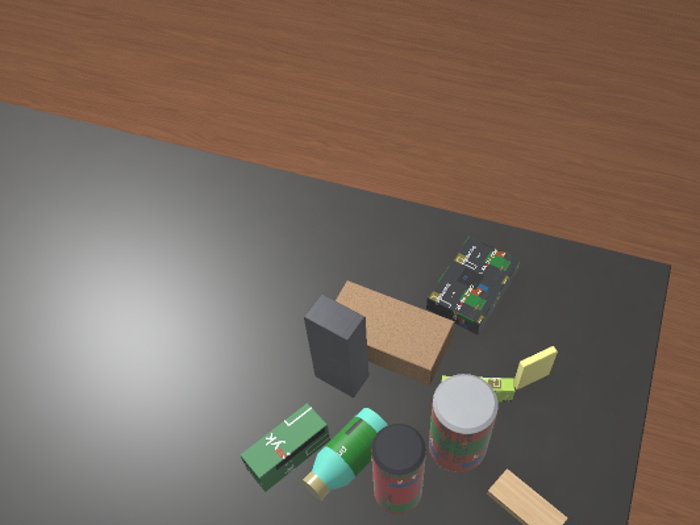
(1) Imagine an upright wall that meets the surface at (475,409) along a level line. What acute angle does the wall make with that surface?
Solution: 90 degrees
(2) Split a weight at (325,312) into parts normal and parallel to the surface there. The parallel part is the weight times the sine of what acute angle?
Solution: 0 degrees
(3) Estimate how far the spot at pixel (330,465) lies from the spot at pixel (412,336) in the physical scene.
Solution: 183 millimeters
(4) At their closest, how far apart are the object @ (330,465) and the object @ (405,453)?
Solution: 14 millimeters
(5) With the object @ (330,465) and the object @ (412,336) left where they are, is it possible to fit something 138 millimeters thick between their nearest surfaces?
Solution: no
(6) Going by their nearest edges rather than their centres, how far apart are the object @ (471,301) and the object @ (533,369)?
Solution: 77 millimeters
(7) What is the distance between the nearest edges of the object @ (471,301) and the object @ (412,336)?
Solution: 20 millimeters
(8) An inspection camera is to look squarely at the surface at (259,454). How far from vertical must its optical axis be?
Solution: 0 degrees
